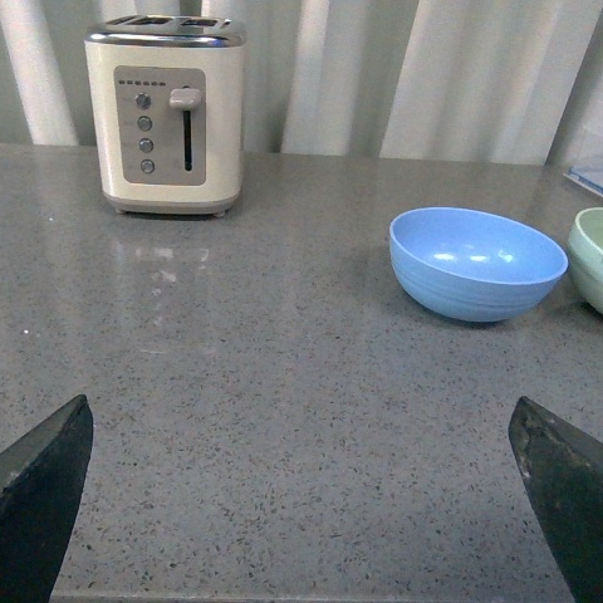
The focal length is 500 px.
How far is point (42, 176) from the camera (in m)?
0.657
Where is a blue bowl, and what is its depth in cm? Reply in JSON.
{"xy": [478, 266], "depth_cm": 43.9}
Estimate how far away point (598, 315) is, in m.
0.413
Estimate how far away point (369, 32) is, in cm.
69.5
